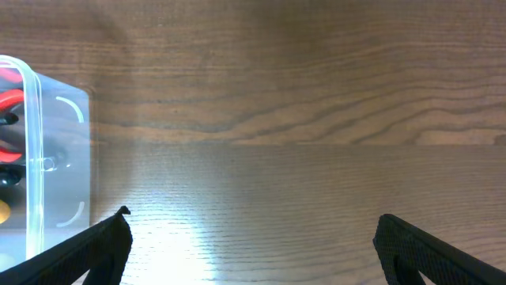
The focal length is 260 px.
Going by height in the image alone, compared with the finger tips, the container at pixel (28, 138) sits higher.
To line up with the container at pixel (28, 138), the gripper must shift left.
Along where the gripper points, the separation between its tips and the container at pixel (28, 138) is 4.1 inches.
